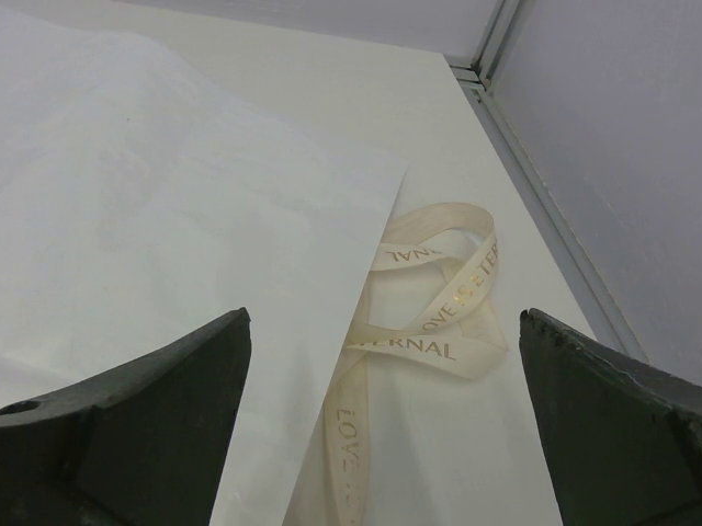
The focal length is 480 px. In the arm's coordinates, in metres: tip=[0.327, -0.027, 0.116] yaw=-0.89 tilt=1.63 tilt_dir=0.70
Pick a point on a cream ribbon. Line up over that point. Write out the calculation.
Cream ribbon: at (463, 355)
Spot straight below the gripper: (329, 443)
Offset right in the image ≈ 0.071 m
Offset up in the image ≈ 0.056 m
Image right, in the arm's axes = (cos(yaw), sin(yaw)) = (cos(-0.89), sin(-0.89)) = (0.629, -0.777)
Image up, in the arm's axes = (-sin(yaw), cos(yaw)) = (0.777, 0.629)
Move = offset right × image right + offset up × image up = 0.071 × (0.629, -0.777) + 0.056 × (0.777, 0.629) = (0.088, -0.020) m
Target = tip + move = (0.327, -0.027) + (0.088, -0.020) = (0.415, -0.047) m
Length of the move = √(0.088² + (-0.020)²) = 0.090 m
Lined up to begin with (within 0.02 m)? 0.090 ≥ 0.02, so no
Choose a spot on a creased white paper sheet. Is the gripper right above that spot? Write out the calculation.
Creased white paper sheet: at (139, 208)
Spot straight below the gripper: (329, 443)
Offset right in the image ≈ -0.124 m
Offset up in the image ≈ 0.121 m
Image right, in the arm's axes = (cos(yaw), sin(yaw)) = (cos(-0.89), sin(-0.89)) = (0.629, -0.777)
Image up, in the arm's axes = (-sin(yaw), cos(yaw)) = (0.777, 0.629)
Move = offset right × image right + offset up × image up = -0.124 × (0.629, -0.777) + 0.121 × (0.777, 0.629) = (0.016, 0.172) m
Target = tip + move = (0.327, -0.027) + (0.016, 0.172) = (0.343, 0.145) m
Length of the move = √(0.016² + 0.172²) = 0.173 m
Lined up (within 0.02 m)? 0.173 ≥ 0.02, so no
